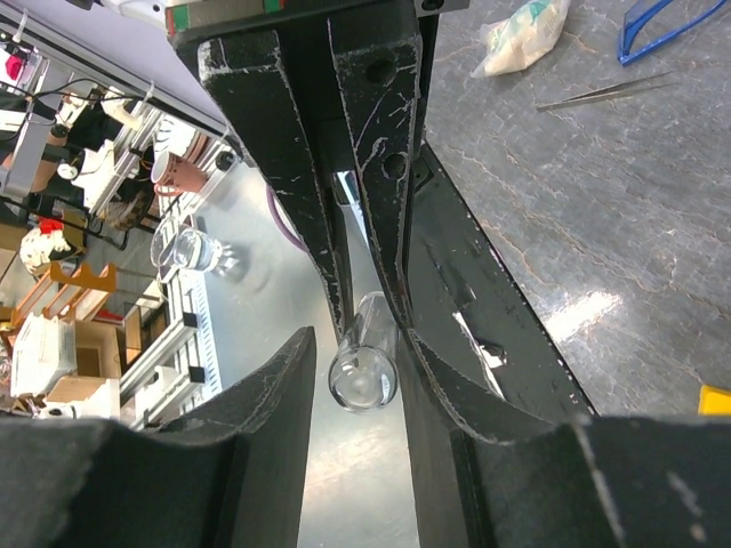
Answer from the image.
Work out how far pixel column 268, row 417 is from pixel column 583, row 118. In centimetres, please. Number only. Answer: 44.4
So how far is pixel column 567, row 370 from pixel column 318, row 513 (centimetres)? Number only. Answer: 32.9
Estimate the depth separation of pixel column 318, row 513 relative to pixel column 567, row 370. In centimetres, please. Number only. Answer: 13.9
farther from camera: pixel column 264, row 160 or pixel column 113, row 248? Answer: pixel column 113, row 248
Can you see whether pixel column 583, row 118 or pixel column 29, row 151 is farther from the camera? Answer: pixel column 29, row 151
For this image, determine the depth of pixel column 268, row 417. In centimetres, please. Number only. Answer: 7.8
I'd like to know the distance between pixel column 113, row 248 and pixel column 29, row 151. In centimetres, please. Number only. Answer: 304.8
